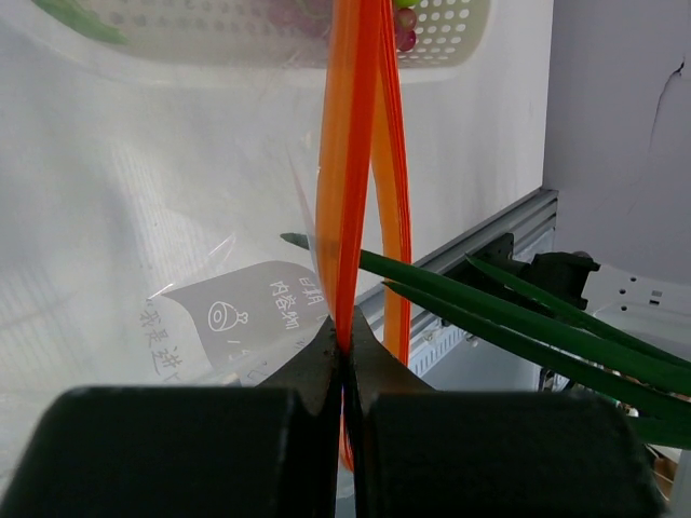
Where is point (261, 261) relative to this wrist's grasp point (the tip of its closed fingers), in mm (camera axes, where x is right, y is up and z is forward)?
(-61, 16, 165)

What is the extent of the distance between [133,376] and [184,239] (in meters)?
0.09

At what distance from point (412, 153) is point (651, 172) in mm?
487

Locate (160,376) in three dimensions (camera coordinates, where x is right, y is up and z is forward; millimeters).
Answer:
(-122, -77, 274)

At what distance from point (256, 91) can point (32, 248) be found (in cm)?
16.4

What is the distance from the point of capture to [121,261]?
241 millimetres

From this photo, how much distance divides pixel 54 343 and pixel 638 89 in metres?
0.80

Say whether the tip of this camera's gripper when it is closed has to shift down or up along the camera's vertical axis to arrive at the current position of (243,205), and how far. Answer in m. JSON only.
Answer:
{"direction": "up", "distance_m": 0.056}

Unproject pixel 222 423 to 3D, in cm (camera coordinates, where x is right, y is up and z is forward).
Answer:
(-0.9, -1.2, 3.1)

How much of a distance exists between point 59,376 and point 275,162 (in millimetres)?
190

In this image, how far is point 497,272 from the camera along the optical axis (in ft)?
1.73

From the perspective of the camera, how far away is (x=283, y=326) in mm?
336

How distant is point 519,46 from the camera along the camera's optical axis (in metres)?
0.56

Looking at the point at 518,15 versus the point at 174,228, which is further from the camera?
the point at 518,15

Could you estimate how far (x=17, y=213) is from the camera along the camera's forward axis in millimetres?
201

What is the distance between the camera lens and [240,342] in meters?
0.31

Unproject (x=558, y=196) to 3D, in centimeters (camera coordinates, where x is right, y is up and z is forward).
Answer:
(40.0, 11.8, 77.4)

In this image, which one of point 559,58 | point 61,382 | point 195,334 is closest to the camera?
point 61,382

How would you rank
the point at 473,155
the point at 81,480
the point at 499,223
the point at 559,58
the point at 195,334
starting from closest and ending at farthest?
1. the point at 81,480
2. the point at 195,334
3. the point at 473,155
4. the point at 499,223
5. the point at 559,58

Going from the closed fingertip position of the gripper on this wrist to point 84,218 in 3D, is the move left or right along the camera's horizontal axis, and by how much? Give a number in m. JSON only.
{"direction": "left", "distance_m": 0.138}

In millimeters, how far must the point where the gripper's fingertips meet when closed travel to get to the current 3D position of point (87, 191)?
162

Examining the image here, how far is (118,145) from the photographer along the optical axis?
22.7 cm

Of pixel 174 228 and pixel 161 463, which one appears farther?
pixel 174 228

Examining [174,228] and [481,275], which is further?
[481,275]

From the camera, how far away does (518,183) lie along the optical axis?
0.65m

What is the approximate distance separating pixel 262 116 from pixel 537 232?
0.60m

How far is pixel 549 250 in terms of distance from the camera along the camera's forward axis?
803 millimetres
